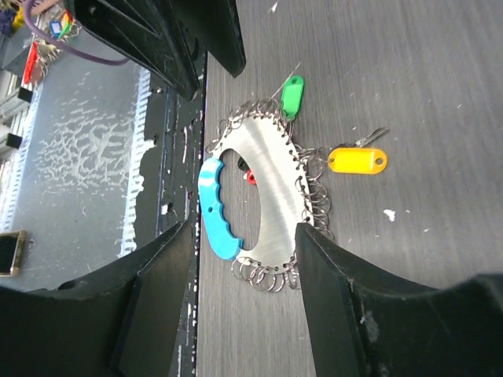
Q1. How big is the sideways gap from the hand to the yellow tag located at 344,160, and which way? In centimeters, please.
A1. right 8.6 centimeters

Q2. how far away is the yellow tag located at 344,160 from the camera in this shot
In centimeters, please.
A2. 26.5 centimeters

